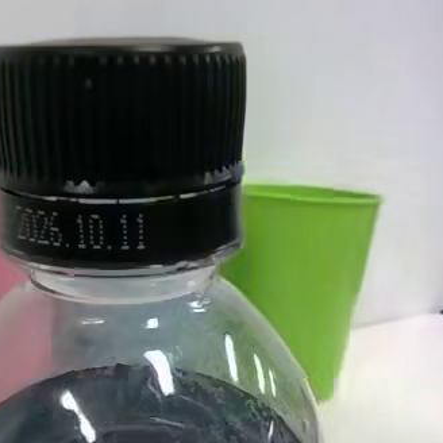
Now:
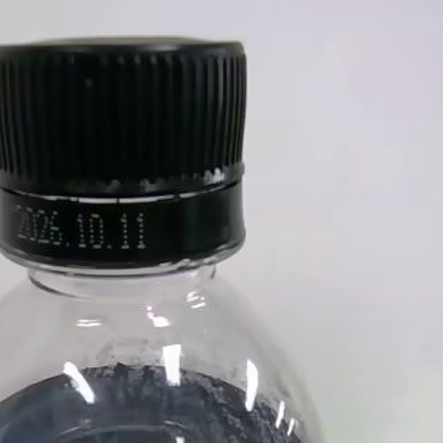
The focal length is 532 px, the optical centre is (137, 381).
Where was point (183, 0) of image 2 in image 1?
out of view
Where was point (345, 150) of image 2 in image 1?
out of view
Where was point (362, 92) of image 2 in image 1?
out of view
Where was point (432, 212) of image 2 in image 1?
out of view
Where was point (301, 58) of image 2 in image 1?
out of view
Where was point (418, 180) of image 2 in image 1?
out of view
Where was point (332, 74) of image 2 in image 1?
out of view
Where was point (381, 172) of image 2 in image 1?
out of view
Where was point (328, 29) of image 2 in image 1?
out of view
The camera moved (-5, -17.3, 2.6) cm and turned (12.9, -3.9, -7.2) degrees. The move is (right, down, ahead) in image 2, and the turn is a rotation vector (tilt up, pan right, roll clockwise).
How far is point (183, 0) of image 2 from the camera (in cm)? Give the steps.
Match in image 1: out of view, so can't triangulate
Estimated depth ≈ 42.0 cm
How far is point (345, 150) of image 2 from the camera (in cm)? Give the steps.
Match in image 1: out of view, so can't triangulate
Estimated depth ≈ 51.6 cm
